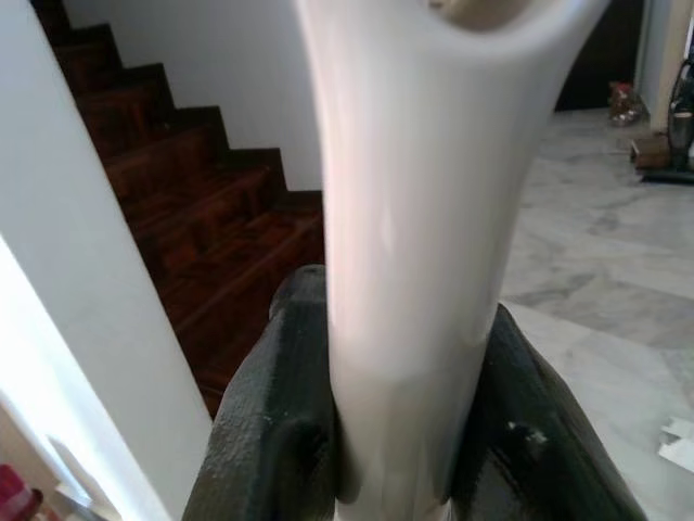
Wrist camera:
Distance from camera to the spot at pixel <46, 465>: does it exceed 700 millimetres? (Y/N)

Y

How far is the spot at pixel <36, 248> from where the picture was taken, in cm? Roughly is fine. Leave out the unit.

54

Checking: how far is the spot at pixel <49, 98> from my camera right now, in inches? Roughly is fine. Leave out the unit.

21

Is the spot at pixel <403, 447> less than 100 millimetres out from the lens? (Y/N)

Y

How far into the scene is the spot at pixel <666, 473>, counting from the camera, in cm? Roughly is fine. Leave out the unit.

88

